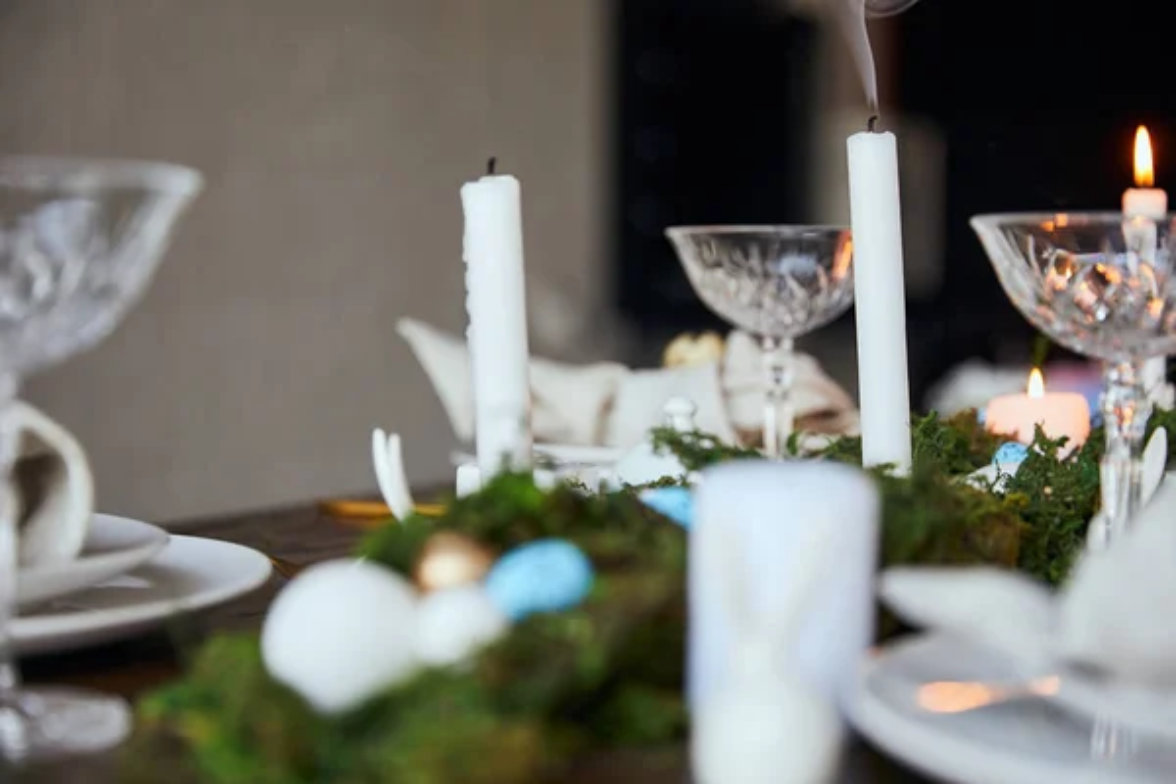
What is the depth value of the folded white napkin at (632, 392)?
Options: 340.0 centimeters | 70.6 centimeters | 155.0 centimeters
155.0 centimeters
What is the depth value of the white plate at (146, 596)?
Options: 104.3 centimeters | 171.8 centimeters
104.3 centimeters
What is the depth value of pixel (1012, 620)?
Options: 43.7 centimeters | 85.8 centimeters
85.8 centimeters
What is the depth value of pixel (30, 543)?
Options: 36.1 centimeters | 100.4 centimeters | 167.3 centimeters | 60.2 centimeters
100.4 centimeters
What is the depth value of pixel (585, 428)?
Options: 154.9 centimeters | 308.6 centimeters
154.9 centimeters
